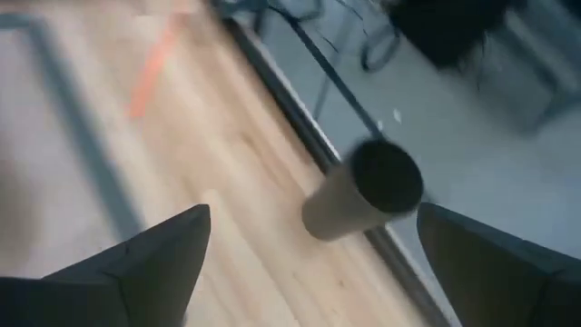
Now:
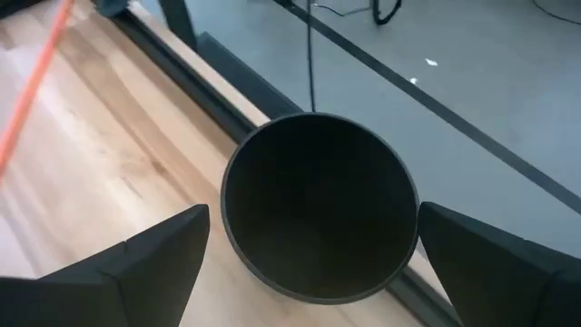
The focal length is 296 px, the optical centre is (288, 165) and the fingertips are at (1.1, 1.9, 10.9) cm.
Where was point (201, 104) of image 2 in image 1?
[279, 103]
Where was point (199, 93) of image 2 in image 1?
[279, 94]
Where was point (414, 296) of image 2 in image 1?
[393, 256]
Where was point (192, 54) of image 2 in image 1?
[274, 64]
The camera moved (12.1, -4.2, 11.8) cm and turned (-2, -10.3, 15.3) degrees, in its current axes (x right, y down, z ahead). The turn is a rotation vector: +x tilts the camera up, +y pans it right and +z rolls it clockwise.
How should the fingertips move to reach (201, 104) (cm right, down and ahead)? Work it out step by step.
Match in image 1: (279, 103)
Lens distortion: small
Corrected for the turn = (279, 103) rotated by (2, 10.3, -15.3) degrees = (314, 89)
Disparity in x = 314 - 201 = 113 px
Pixels from centre = 314 - 288 = 26 px
Depth = (focal length * move right - pixels from centre * move ahead) / disparity = (296 * 12.1 - 26 * 11.8) / 113 = (3581.6 - 306.8) / 113 = 3274.8 / 113 = 29.0 cm
Right of the camera = (x - centre x) * depth / focal length = (201 - 288) * 29.0 / 296 = -8.5 cm
Down from the camera = (y - centre y) * depth / focal length = (104 - 165) * 29.0 / 296 = -6.0 cm
Offset = (right, down, depth) - fingertips = (-8.5, -6.0, 29.0) - (1.1, 1.9, 10.9) = (-9.6, -7.9, 18.1) cm
Between the fingers? no
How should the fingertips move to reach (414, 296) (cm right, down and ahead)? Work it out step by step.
Match in image 1: (393, 256)
Lens distortion: small
Corrected for the turn = (393, 256) rotated by (2, 10.3, -15.3) degrees = (477, 212)
Disparity in y = 212 - 296 = -84 px
Pixels from centre = 212 - 165 = 47 px
Depth = (focal length * move down - pixels from centre * move ahead) / disparity = (296 * (-4.2) - 47 * 11.8) / (-84) = (-1243.2 - 554.6) / (-84) = -1797.8 / (-84) = 21.4 cm
Right of the camera = (x - centre x) * depth / focal length = (414 - 288) * 21.4 / 296 = 9.1 cm
Down from the camera = (y - centre y) * depth / focal length = (296 - 165) * 21.4 / 296 = 9.5 cm
Offset = (right, down, depth) - fingertips = (9.1, 9.5, 21.4) - (1.1, 1.9, 10.9) = (8.0, 7.6, 10.5) cm
Between the fingers? no
